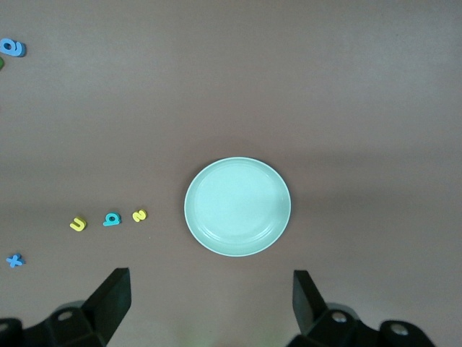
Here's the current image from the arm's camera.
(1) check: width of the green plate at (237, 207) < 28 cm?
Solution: yes
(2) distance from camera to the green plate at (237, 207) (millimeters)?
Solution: 543 mm
